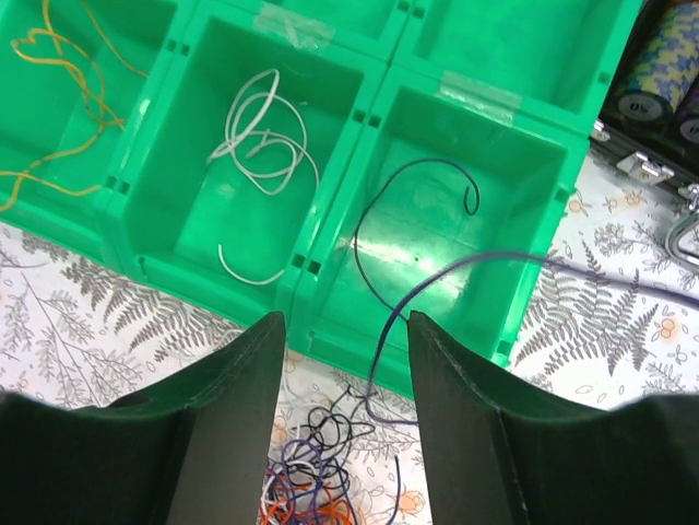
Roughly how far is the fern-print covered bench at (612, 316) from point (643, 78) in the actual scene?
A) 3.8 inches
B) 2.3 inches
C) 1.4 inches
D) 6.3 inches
D)
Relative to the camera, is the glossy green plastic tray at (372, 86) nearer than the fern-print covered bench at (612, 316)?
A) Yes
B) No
A)
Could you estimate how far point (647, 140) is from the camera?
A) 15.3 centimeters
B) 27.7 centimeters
B)
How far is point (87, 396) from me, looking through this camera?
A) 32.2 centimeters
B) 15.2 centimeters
A)
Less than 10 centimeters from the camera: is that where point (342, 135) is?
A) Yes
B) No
B)
